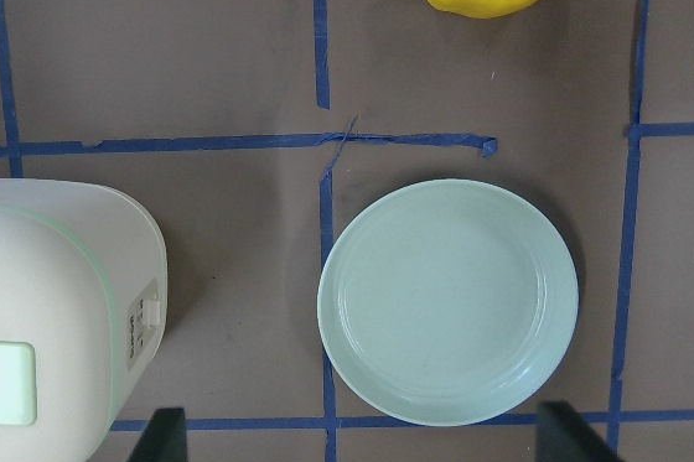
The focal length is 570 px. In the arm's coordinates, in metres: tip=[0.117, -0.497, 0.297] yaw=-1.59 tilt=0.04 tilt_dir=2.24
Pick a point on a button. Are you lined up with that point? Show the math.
Button: pixel (8, 361)
Going straight down, the gripper lands at: (343, 242)
Offset right in the picture ≈ -0.169 m
Offset up in the picture ≈ -0.028 m
Picture right, in the arm's axes = (cos(yaw), sin(yaw)) = (cos(-1.59), sin(-1.59)) = (-0.019, -1.000)
Picture up, in the arm's axes = (-sin(yaw), cos(yaw)) = (1.000, -0.019)
Move = offset right × picture right + offset up × picture up = -0.169 × (-0.019, -1.000) + (-0.028) × (1.000, -0.019) = (-0.025, 0.170) m
Target = tip + move = (0.117, -0.497) + (-0.025, 0.170) = (0.092, -0.327) m
Distance to move = √((-0.025)² + 0.170²) = 0.172 m
Lined up (within 0.02 m)? 0.172 ≥ 0.02, so no
